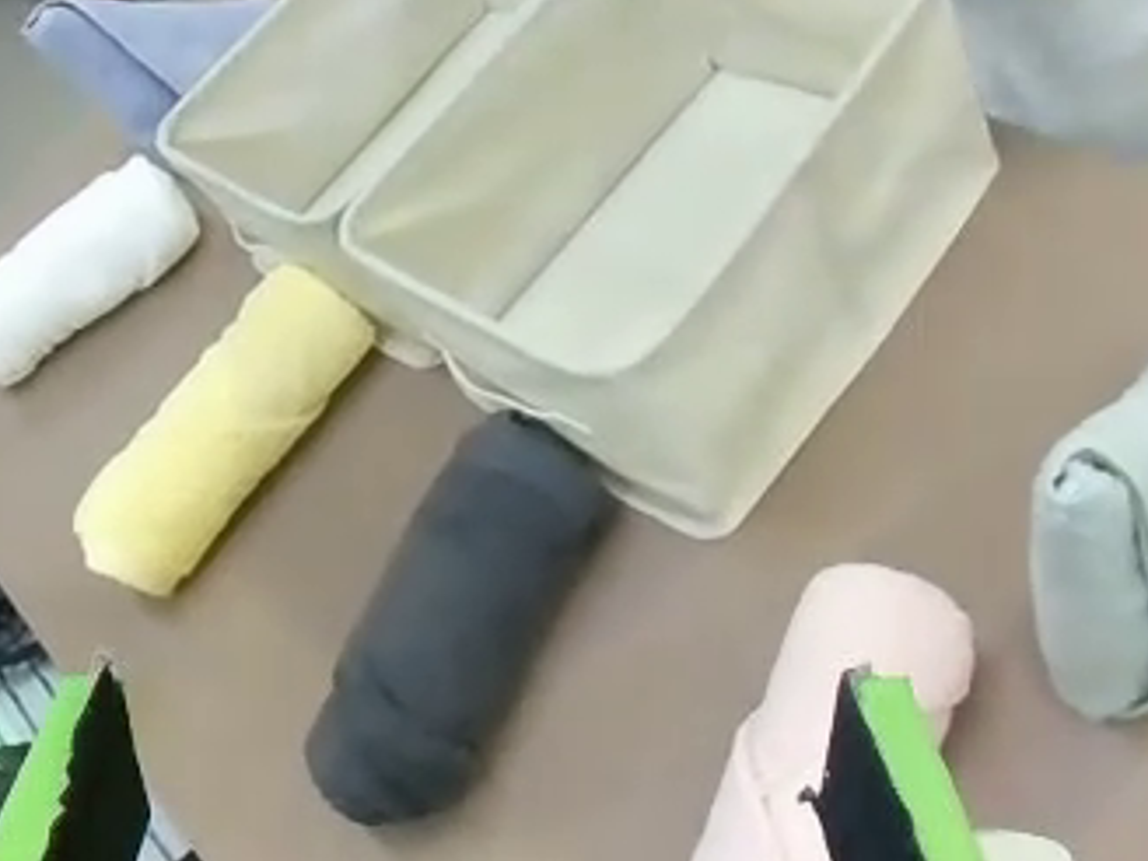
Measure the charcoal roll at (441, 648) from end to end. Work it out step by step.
Actual span ~ 20.7 cm
Endpoints: (348, 818), (558, 438)
Span in pixels = sqrt((558 - 348)**2 + (818 - 438)**2) = 434 px
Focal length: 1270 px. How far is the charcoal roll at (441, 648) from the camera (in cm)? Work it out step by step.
Distance = focal length * actual span / span in pixels = 1270 * 20.7 / 434 = 60.6 cm
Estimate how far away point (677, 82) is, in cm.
77.9
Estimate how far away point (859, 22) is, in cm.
64.7
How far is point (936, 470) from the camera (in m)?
0.570
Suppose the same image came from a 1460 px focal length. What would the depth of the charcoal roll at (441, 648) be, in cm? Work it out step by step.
Distance = focal length * actual span / span in pixels = 1460 * 20.7 / 434 = 69.6 cm
